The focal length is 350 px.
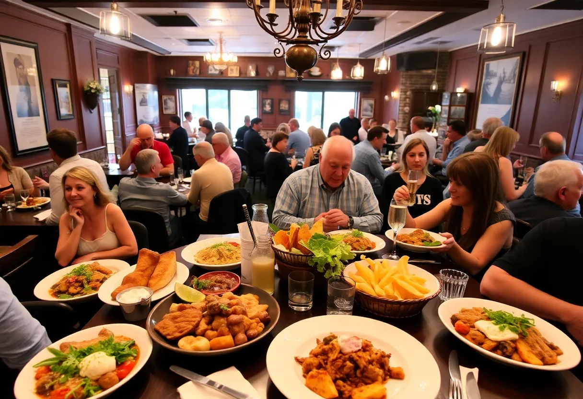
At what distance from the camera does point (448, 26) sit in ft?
20.6

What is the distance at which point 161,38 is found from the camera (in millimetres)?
8281

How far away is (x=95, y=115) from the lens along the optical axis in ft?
23.9

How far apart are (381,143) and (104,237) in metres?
3.85

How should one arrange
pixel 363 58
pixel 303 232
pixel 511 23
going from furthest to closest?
pixel 363 58 > pixel 511 23 > pixel 303 232

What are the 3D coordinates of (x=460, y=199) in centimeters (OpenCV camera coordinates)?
(99, 0, 204)

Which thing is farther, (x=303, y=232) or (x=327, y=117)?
(x=327, y=117)

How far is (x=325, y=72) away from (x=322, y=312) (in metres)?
11.4

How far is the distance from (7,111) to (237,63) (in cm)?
759

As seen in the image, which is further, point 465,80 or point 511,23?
point 465,80

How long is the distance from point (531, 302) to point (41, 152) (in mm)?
6630

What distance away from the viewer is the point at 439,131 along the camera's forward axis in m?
9.52

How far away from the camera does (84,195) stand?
2172 millimetres

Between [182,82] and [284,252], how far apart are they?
11.4 metres

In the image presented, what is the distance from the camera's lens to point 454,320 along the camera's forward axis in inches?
47.7

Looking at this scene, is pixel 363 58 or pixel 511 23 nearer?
pixel 511 23

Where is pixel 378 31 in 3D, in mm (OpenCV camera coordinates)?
(1801, -3468, 7250)

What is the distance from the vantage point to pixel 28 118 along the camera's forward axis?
530cm

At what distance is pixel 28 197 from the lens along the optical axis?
3350 millimetres

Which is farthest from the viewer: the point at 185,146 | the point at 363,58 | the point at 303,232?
the point at 363,58

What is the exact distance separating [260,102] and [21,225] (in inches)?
385

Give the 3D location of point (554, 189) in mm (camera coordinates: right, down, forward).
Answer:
(1753, -65, 2330)

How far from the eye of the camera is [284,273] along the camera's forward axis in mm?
1439
